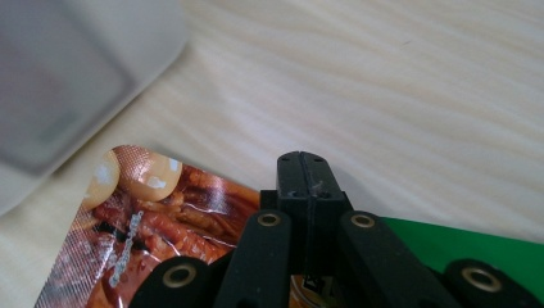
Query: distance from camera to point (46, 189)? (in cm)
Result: It's 12.3 centimeters away.
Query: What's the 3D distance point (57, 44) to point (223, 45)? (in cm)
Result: That's roughly 7.7 centimeters.
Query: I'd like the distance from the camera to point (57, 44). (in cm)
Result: Somewhere near 8.9 centimeters.
